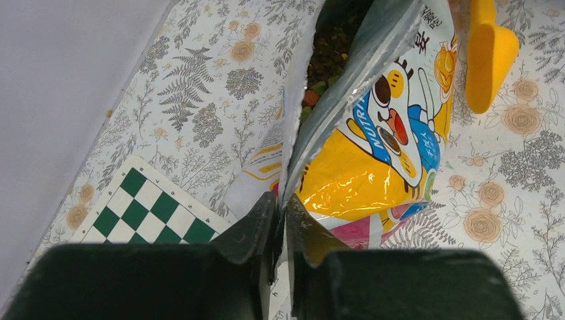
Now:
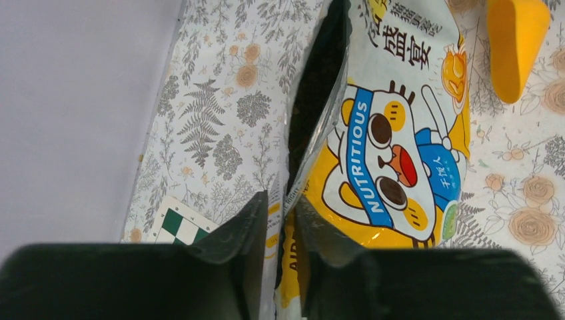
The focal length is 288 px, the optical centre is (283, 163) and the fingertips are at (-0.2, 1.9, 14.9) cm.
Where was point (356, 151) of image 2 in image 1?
[361, 107]
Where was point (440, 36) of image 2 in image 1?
[439, 30]
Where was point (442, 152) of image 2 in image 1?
[427, 130]
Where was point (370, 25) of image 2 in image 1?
out of view
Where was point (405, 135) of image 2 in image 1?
[400, 103]
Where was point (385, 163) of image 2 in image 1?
[383, 119]
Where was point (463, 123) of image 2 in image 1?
[446, 112]
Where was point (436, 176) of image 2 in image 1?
[422, 145]
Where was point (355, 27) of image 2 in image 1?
out of view
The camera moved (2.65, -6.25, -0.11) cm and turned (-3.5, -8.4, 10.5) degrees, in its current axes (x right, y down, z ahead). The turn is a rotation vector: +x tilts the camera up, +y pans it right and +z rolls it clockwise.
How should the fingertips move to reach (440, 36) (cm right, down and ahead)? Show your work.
Same point in image 1: (439, 30)
Lens distortion: small
With the camera's turn undone = (439, 30) rotated by (3.5, 8.4, -10.5) degrees = (472, -40)
Shift in y = -40 − 36 = -76 px
Pixels from centre = -40 − 163 = -203 px
Depth = (focal length × move down − pixels from centre × move ahead) ÷ shift = (288 × (-6.25) − (-203) × (-0.11)) ÷ (-76) = (-1800 − 22.33) ÷ (-76) = -1822.33 ÷ (-76) = 24.0 cm
Right of the camera ≈ 13.3 cm
Down from the camera ≈ -10.7 cm
From the fingertips = (right, down, depth) − fingertips = (13.3, -10.7, 24.0) − (-0.2, 1.9, 14.9) = (13.5, -12.6, 9.1) cm
Between the fingers? no
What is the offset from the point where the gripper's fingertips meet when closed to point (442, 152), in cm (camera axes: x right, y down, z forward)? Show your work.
Same point in image 1: (427, 130)
Lens distortion: small
With the camera's turn undone = (427, 130) rotated by (3.5, 8.4, -10.5) degrees = (475, 76)
Shift in y = 76 − 152 = -76 px
Pixels from centre = 76 − 163 = -87 px
Depth = (focal length × move down − pixels from centre × move ahead) ÷ shift = (288 × (-6.25) − (-87) × (-0.11)) ÷ (-76) = (-1800 − 9.57) ÷ (-76) = -1809.57 ÷ (-76) = 23.8 cm
Right of the camera ≈ 13.3 cm
Down from the camera ≈ -0.9 cm
From the fingertips = (right, down, depth) − fingertips = (13.3, -0.9, 23.8) − (-0.2, 1.9, 14.9) = (13.5, -2.8, 8.9) cm
Between the fingers? no
